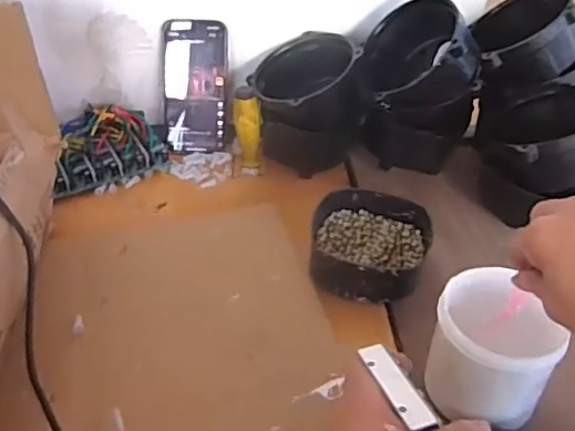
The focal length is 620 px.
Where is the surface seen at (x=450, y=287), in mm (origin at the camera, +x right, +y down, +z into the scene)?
(130, 58, 500)

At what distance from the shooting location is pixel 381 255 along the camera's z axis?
0.641 metres

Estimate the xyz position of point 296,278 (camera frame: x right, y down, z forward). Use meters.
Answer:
(0.009, 0.064, 0.628)

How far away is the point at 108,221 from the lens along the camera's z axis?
2.261ft

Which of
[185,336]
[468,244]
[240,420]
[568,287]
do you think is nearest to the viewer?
[568,287]

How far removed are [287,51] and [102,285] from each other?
36.7 centimetres

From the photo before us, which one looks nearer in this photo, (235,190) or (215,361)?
(215,361)

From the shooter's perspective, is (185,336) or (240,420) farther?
(185,336)

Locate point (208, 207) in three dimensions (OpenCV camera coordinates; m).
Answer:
(-0.092, -0.009, 0.724)

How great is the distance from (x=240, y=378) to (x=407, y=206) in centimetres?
26.0

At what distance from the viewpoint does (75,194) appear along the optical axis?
0.718 meters

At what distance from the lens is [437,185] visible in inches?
31.32

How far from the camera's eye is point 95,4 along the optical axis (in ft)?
2.430

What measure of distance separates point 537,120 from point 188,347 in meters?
0.500

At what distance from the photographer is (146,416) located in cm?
50.2

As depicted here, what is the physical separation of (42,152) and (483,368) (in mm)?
429

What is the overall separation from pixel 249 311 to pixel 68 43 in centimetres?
42.5

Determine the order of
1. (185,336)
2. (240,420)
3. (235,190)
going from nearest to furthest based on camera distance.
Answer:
(240,420), (185,336), (235,190)

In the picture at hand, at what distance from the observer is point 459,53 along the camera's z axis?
65.0cm

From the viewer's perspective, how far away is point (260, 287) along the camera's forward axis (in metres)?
0.618

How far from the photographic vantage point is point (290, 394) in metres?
0.519

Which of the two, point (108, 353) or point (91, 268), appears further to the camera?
point (91, 268)

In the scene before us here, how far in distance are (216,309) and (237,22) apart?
38.1cm
